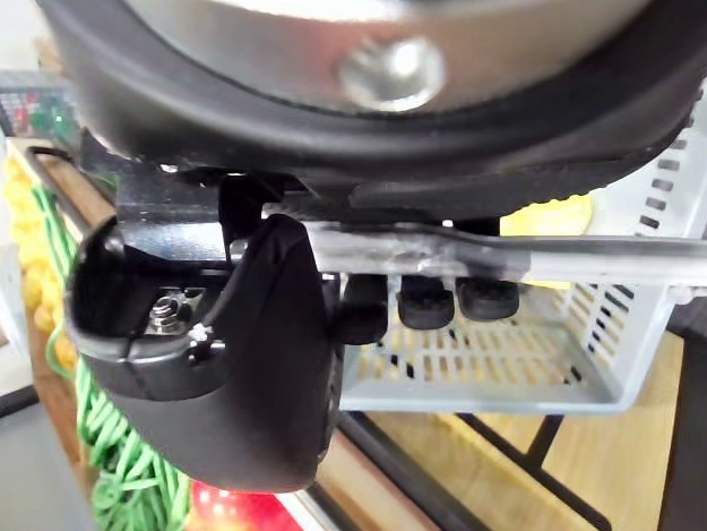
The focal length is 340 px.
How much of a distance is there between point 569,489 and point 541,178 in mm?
275

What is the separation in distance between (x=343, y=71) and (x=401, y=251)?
6.0 centimetres

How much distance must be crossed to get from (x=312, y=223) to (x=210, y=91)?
57 millimetres

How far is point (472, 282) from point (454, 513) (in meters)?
0.167

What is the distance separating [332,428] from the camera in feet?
0.325

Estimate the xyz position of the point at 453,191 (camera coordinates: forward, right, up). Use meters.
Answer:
(0.063, 0.018, 0.013)

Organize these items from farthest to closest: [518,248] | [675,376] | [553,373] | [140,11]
1. [675,376]
2. [553,373]
3. [518,248]
4. [140,11]

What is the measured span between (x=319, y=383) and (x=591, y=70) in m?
0.073

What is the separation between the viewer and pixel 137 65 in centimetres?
4.3

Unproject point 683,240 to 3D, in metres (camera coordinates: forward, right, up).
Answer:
(0.105, 0.103, 0.008)

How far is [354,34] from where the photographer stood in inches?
1.56

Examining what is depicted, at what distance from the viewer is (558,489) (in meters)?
0.234

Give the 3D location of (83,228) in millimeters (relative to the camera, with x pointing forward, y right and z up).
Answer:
(392, -305, 42)

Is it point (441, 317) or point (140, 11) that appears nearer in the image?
point (140, 11)

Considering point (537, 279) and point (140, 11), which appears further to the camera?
point (537, 279)

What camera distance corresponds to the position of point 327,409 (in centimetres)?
8.5

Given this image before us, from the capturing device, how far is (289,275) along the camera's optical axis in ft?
0.207

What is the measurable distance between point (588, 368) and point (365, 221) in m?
0.237

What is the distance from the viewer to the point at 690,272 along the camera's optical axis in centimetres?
10.3

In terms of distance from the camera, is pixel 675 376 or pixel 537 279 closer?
pixel 537 279

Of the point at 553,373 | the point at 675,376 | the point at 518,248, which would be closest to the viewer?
the point at 518,248

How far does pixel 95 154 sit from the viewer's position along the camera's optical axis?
59mm

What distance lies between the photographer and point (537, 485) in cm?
23.2
